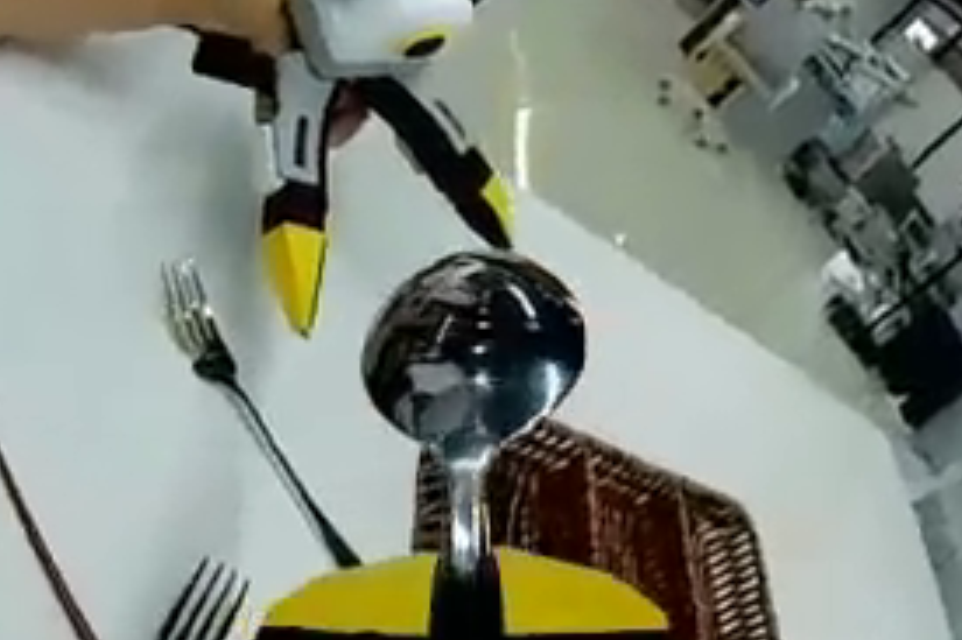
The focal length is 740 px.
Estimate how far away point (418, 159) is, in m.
0.424
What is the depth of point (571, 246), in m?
0.674
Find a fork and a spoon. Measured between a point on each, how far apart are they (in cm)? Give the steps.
Fork: pixel (194, 326), depth ≈ 35.3 cm
Spoon: pixel (474, 351), depth ≈ 13.9 cm
Difference in the image plane ≈ 13.9 cm
Depth difference = 35.3 - 13.9 = 21.4 cm
Straight-line distance = sqrt(difference in the image plane^2 + depth difference^2) = sqrt(13.9^2 + 21.4^2) = 25.5 cm
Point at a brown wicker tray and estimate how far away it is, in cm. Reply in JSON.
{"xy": [568, 494], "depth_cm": 40.2}
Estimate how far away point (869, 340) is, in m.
3.897
